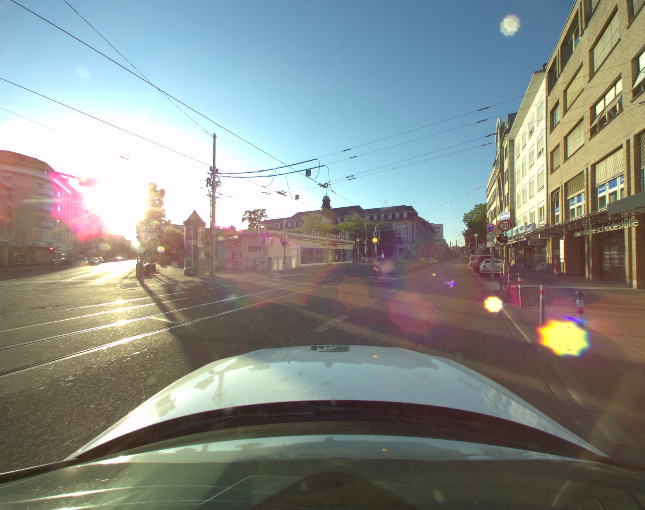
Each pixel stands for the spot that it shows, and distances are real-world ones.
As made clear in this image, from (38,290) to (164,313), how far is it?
34.5 feet

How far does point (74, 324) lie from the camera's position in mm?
5097

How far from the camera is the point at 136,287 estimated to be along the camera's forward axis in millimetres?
12066

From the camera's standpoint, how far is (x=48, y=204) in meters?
48.9

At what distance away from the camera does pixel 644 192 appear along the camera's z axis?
6.64 metres

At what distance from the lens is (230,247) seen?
3302 centimetres

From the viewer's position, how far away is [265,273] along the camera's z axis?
18575mm

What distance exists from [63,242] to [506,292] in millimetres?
82375

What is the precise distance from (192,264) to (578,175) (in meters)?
27.5

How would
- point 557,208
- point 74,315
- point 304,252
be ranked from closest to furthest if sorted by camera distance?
1. point 74,315
2. point 557,208
3. point 304,252

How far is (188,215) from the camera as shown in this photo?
64.9 feet

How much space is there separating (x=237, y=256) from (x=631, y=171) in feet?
105

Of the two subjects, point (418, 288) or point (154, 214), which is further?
point (154, 214)

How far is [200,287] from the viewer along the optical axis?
1110cm

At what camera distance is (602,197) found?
13.0m

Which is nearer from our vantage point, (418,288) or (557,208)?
(418,288)

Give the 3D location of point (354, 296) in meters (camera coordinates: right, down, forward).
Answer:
(0.97, 1.49, 8.57)

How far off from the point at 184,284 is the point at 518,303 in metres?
14.1

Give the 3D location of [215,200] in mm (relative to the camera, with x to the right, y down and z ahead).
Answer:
(-8677, -4074, 18742)

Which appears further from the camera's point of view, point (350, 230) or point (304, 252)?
point (350, 230)

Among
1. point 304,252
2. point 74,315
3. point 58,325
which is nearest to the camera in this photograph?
point 58,325

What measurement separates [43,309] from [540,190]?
3155cm

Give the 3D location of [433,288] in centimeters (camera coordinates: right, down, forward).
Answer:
(468, 151, 1061)
